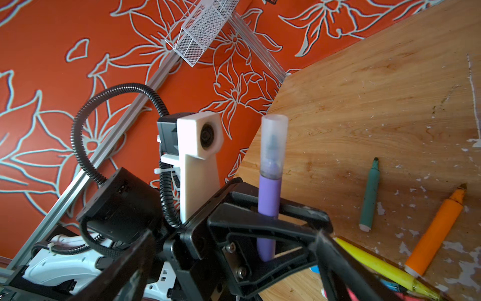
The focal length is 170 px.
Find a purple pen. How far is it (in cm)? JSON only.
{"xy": [269, 201], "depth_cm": 11.2}
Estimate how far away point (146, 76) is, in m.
0.58
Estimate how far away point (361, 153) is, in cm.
33.5
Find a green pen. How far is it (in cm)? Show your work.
Position in the image: (369, 198)
Endpoints: (364, 231), (378, 158)
Size in pixels = √((378 − 364)² + (231 − 158)²) = 74 px
Real size ≈ 12.2 cm
Distance from the camera = focal length × real size ÷ size in pixels = 170 × 12.2 ÷ 74 = 28.0 cm
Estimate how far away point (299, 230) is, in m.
0.10
